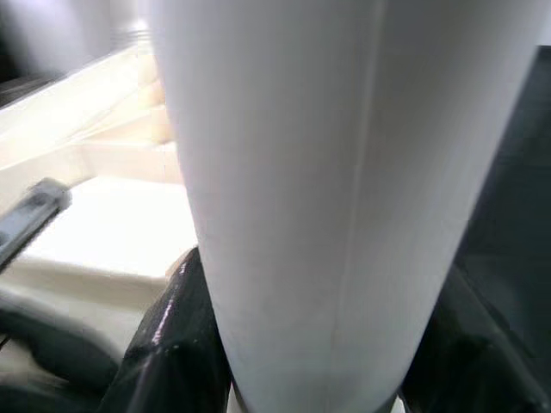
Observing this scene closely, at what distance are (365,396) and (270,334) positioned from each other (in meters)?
0.02

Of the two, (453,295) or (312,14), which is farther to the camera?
(453,295)

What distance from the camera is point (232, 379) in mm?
66

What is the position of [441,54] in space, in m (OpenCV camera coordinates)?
(0.017, -0.016, 0.036)

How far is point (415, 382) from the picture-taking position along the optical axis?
0.06m

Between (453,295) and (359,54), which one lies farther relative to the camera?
(453,295)

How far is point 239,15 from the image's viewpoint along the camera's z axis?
36mm

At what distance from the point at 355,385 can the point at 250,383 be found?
0.02 meters

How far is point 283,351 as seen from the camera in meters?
0.05

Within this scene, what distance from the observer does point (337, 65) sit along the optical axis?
0.04 m

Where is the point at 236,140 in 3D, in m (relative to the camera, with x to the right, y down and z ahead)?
(-0.005, -0.008, 0.043)

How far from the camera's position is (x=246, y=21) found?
36mm

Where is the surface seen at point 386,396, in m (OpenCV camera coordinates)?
(0.020, 0.035, 0.062)

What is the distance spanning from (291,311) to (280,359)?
10 millimetres

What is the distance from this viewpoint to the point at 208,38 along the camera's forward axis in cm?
3.8

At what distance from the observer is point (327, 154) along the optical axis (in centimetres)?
4.1

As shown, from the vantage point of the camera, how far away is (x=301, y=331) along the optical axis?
5.1cm

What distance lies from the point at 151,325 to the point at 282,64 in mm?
47

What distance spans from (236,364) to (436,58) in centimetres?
5.5
